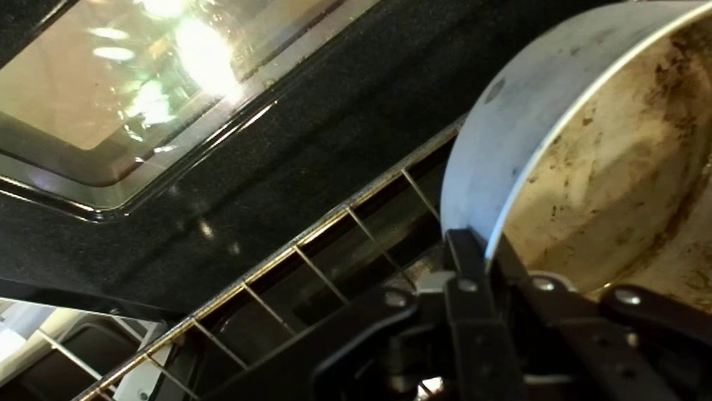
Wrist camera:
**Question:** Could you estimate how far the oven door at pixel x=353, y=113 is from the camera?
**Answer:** 17.4 inches.

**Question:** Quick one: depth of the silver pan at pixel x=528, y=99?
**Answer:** 5.9 inches.

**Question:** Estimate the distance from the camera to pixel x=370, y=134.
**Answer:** 18.5 inches.

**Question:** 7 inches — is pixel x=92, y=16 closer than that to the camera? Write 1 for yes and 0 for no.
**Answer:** 0

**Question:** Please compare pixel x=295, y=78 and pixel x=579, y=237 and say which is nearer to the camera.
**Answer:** Pixel x=579, y=237.

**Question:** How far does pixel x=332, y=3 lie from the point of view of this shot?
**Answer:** 15.4 inches.

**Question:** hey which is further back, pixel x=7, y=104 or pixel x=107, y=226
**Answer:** Pixel x=107, y=226.

